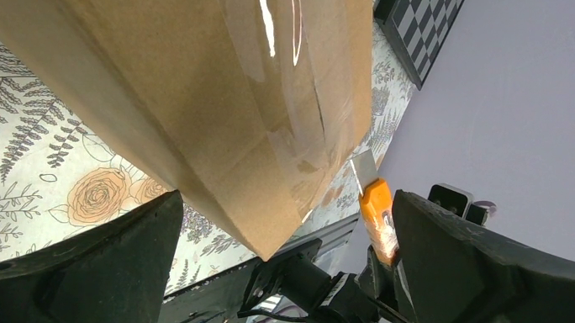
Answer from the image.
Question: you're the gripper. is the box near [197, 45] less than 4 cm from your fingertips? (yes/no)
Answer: no

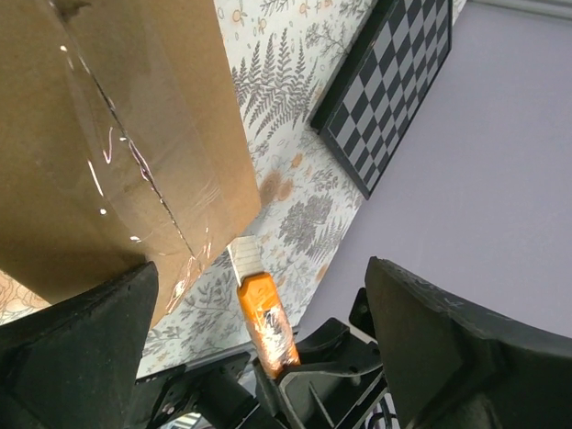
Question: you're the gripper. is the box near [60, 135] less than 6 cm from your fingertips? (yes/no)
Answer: no

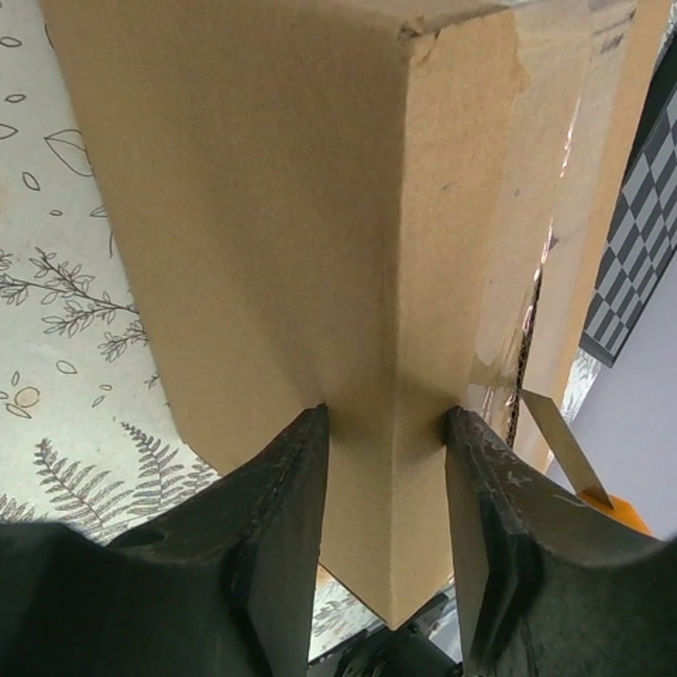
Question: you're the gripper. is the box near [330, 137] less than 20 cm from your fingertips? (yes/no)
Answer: yes

